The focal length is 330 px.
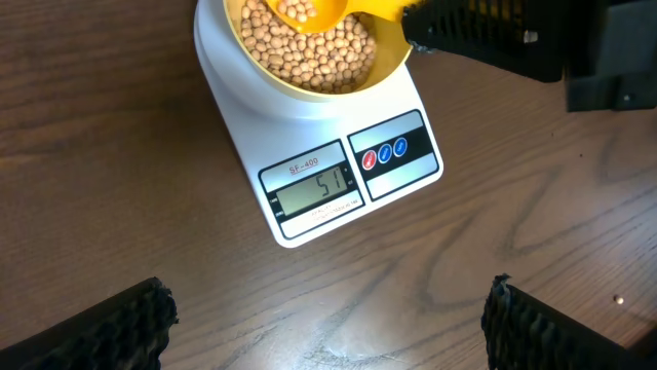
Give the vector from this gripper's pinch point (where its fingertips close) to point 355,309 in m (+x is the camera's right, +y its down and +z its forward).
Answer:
(0.020, 0.065, 0.170)

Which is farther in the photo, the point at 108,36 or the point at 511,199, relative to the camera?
the point at 511,199

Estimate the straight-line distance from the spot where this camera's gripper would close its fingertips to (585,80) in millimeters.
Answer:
126

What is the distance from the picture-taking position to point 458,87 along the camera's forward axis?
0.310 m

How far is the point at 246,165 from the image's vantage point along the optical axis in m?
0.236

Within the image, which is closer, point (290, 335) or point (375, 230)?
point (290, 335)

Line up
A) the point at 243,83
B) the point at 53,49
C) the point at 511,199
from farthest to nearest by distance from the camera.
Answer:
the point at 511,199 > the point at 53,49 > the point at 243,83

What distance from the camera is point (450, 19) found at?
6.49 inches

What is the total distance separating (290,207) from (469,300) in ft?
0.587

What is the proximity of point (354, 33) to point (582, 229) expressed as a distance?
29.1 centimetres

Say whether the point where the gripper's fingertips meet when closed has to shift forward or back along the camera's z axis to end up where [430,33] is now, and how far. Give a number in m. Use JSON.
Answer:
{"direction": "forward", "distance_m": 0.077}

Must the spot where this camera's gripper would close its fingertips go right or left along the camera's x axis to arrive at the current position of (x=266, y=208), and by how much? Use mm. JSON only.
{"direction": "left", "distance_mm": 46}

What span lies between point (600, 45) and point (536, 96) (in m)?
0.244

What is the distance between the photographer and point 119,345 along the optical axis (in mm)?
78

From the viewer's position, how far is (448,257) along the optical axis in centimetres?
28.9

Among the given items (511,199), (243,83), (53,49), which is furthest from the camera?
(511,199)

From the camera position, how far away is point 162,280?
23.6 cm

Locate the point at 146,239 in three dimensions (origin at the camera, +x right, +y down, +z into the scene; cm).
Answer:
(-13.2, 3.9, 23.6)

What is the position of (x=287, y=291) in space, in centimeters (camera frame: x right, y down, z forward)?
(-3.4, 8.1, 25.5)

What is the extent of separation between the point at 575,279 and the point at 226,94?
0.356 meters

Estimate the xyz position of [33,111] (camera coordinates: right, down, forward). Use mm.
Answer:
(-206, -51, 228)

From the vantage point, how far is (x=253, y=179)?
9.31 inches

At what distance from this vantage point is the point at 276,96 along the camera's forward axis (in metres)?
0.210

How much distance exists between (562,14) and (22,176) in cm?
32.0

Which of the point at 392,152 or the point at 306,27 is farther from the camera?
the point at 392,152

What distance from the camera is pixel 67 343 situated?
6.1 cm

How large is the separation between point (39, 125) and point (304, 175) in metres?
0.186
